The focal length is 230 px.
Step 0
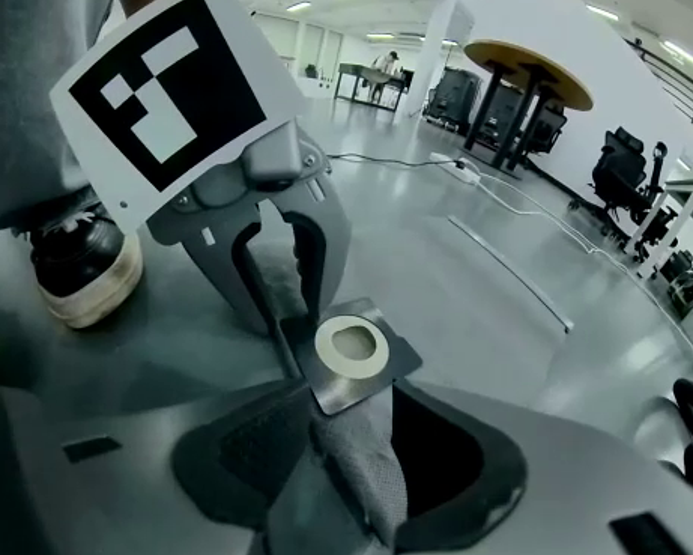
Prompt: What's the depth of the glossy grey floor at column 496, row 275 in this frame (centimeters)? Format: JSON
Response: {"value_cm": 32.0}

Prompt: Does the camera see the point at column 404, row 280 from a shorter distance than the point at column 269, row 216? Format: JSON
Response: {"value": true}

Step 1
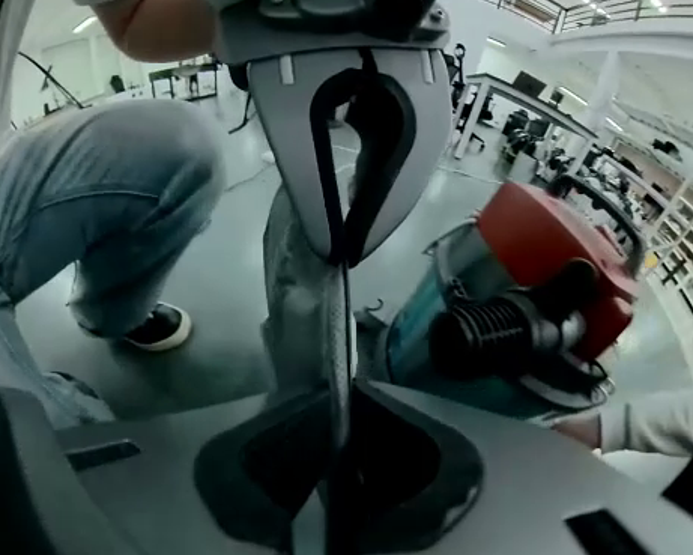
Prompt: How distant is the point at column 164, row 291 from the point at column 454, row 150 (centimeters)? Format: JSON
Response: {"value_cm": 219.2}

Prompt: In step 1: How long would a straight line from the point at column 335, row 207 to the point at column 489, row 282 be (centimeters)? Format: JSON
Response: {"value_cm": 20.4}

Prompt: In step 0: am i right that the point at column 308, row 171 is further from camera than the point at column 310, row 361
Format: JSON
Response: {"value": false}

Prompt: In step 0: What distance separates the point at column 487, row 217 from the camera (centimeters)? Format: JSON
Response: {"value_cm": 48.8}

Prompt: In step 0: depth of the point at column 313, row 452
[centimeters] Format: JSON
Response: {"value_cm": 13.4}

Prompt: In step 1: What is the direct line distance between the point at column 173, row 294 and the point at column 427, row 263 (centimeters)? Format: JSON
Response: {"value_cm": 75.7}

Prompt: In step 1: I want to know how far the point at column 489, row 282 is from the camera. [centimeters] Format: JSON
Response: {"value_cm": 22.6}

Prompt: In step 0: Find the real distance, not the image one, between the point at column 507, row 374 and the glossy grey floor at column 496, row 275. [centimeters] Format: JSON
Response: {"value_cm": 17.1}

